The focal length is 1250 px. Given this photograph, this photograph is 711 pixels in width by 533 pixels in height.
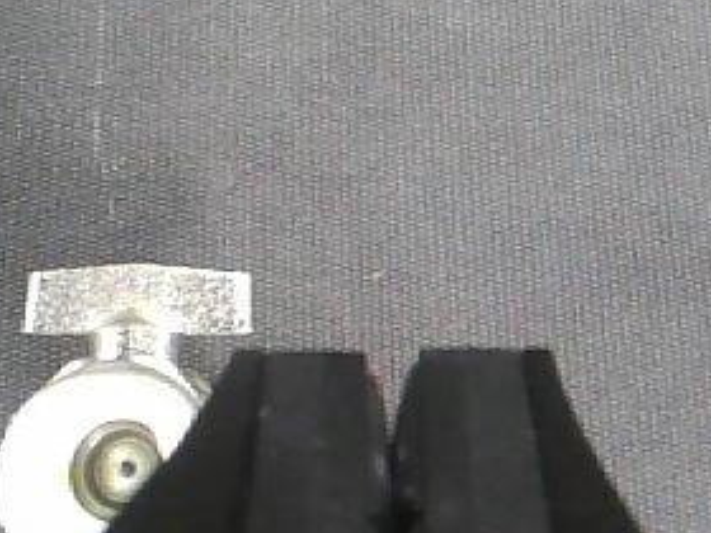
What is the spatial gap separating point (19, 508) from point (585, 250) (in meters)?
0.15

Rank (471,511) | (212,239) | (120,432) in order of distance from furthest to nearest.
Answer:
(212,239) → (120,432) → (471,511)

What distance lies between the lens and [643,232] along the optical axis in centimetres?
30.9

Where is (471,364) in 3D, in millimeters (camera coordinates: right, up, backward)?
(9, -8, -103)

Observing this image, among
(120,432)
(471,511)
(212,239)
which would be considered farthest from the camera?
(212,239)

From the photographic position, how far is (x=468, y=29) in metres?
0.32

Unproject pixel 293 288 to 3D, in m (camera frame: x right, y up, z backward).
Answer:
(-0.015, -0.005, -0.303)

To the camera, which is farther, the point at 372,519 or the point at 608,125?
the point at 608,125

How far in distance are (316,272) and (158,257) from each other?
0.124 feet

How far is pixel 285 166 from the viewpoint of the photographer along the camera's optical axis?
1.011 feet

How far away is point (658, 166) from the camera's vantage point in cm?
31.1

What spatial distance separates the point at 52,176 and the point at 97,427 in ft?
0.32

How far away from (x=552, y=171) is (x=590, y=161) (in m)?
0.01

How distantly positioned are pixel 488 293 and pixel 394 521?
21.9cm

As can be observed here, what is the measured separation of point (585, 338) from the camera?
30.5 cm

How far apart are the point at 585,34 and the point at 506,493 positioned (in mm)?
243

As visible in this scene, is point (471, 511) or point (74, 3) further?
point (74, 3)

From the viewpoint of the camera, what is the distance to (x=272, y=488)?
90 mm

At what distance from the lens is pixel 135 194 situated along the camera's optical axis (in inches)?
11.98

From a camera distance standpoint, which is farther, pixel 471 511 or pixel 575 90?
pixel 575 90

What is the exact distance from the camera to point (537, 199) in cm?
30.9

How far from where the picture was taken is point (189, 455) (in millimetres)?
94

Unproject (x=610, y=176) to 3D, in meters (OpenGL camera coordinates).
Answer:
(0.063, 0.022, -0.311)
